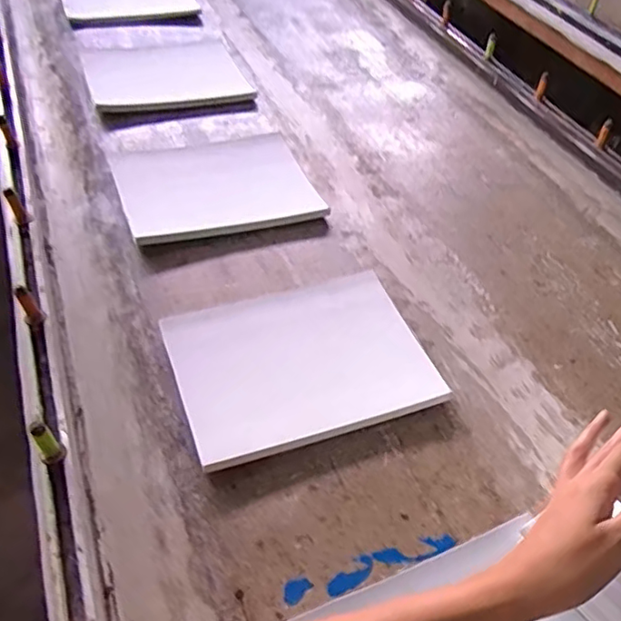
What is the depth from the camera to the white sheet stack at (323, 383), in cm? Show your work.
Edges: (181, 403), (414, 334)
Real size across the view ~ 27.5 cm
Size in pixels = sqrt((414 - 181)**2 + (403 - 334)**2) = 243 px
Focal length ~ 590 px
Depth = focal length * real size / size in pixels = 590 * 27.5 / 243 = 66.8 cm
